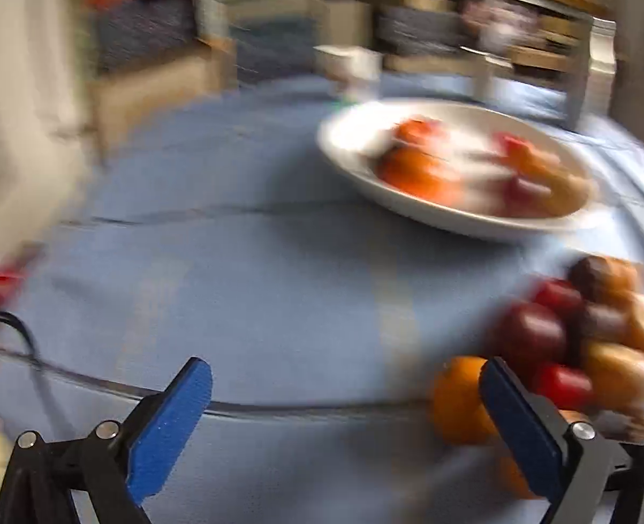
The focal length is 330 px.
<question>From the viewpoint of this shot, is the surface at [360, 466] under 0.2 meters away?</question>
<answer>yep</answer>
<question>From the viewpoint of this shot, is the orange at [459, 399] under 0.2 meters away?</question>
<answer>yep</answer>
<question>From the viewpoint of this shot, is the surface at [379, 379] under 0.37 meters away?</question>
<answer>yep</answer>
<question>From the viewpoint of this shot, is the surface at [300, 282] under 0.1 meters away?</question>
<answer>nope</answer>
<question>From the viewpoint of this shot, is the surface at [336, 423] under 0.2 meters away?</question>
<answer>yep</answer>
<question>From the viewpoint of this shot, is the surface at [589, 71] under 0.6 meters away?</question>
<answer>yep</answer>
